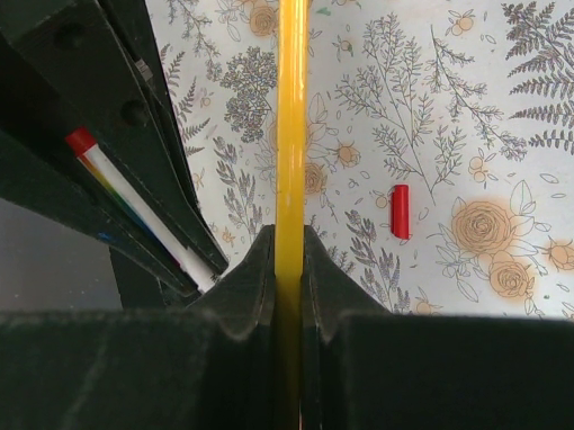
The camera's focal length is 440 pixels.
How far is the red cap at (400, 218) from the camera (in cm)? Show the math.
True span ~ 4.1 cm
Endpoints: (400, 185), (400, 238)
Span in pixels = 238 - 185 = 53 px
Distance = focal length * true span / span in pixels = 440 * 4.1 / 53 = 34.0 cm
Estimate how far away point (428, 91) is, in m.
0.341
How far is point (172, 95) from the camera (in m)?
0.431
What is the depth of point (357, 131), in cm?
36.2
